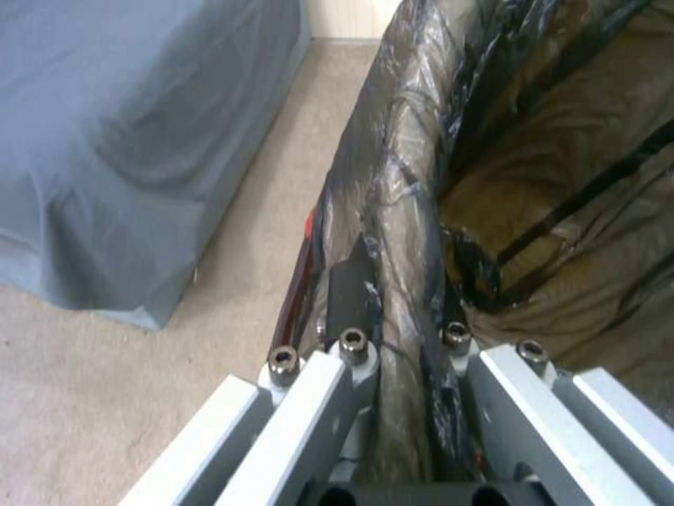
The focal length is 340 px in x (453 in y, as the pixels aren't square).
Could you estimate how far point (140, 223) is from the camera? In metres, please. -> I'd say 0.43 m.
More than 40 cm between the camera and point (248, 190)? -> yes
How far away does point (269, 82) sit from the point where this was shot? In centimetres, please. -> The camera is 72 cm from point (269, 82).
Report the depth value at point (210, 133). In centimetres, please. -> About 56 cm from the camera.
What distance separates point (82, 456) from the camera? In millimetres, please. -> Its depth is about 498 mm.
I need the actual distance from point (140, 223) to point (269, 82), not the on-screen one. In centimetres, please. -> ~40 cm
